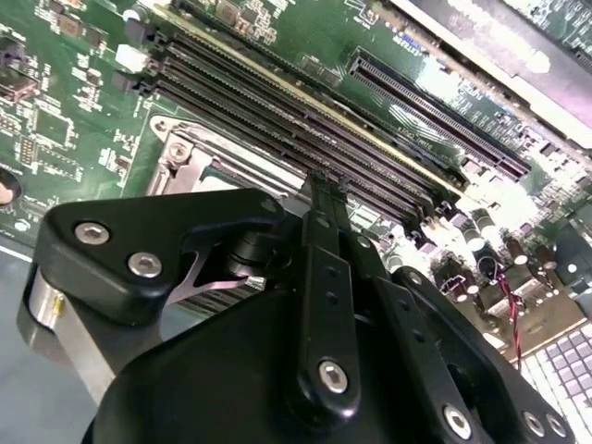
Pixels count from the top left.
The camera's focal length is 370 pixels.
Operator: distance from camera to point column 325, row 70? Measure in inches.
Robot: Approximately 5.7 in.
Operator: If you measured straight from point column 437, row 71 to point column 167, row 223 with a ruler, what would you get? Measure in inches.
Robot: Approximately 4.7 in.
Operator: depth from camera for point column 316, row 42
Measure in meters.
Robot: Approximately 0.140 m.
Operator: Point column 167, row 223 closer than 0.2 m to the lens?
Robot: Yes.
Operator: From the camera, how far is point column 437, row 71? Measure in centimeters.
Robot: Approximately 14.2 cm.
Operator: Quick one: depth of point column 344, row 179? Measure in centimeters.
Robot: Approximately 17.0 cm.
